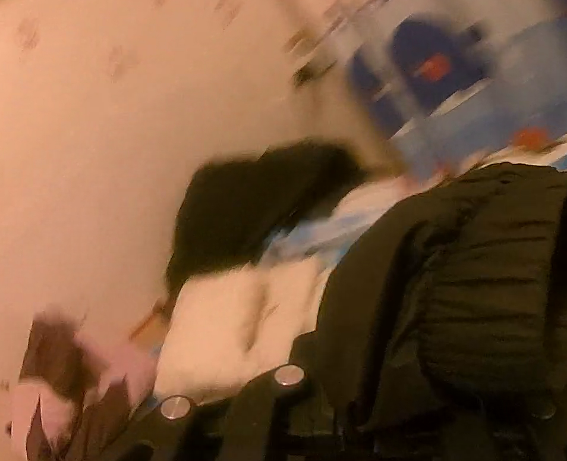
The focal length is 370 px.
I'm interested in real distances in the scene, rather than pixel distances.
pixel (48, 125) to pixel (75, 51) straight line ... 10.2 inches.
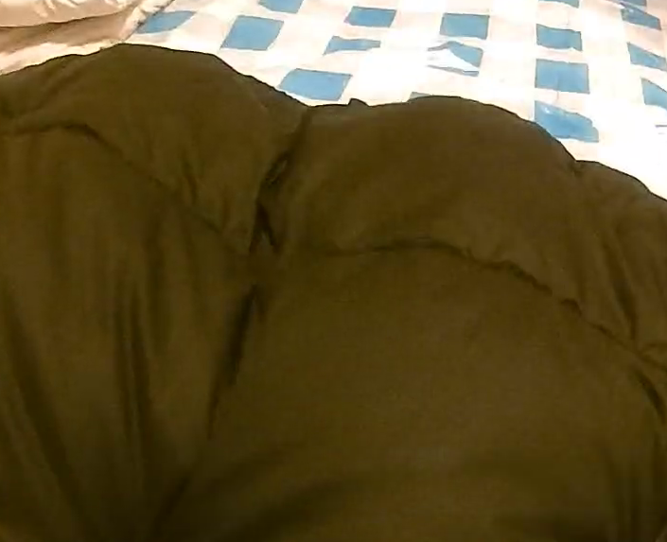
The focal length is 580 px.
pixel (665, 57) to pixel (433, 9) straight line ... 11.4 inches.
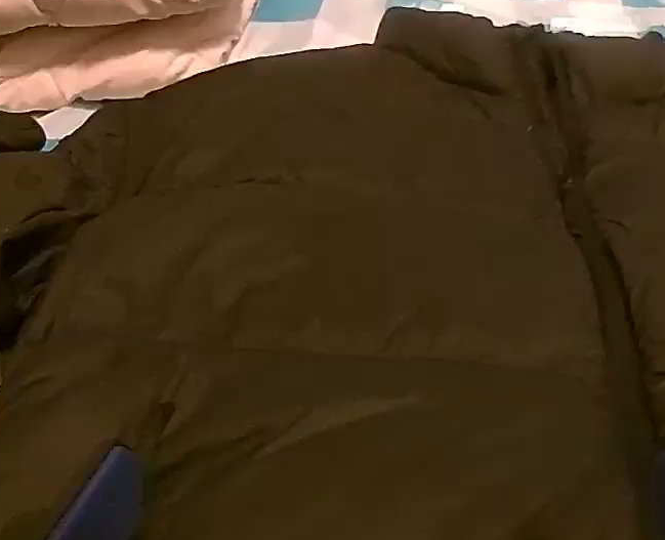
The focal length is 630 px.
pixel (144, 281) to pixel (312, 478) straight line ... 4.2 inches.
